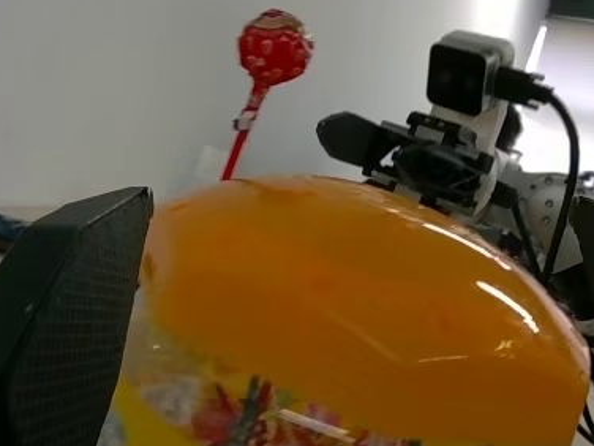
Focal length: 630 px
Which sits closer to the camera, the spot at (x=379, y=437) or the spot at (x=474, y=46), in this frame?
The spot at (x=379, y=437)
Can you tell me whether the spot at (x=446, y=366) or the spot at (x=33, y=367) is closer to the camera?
The spot at (x=33, y=367)
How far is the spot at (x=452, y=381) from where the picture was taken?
13.9 cm
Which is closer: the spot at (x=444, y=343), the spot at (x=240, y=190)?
The spot at (x=444, y=343)
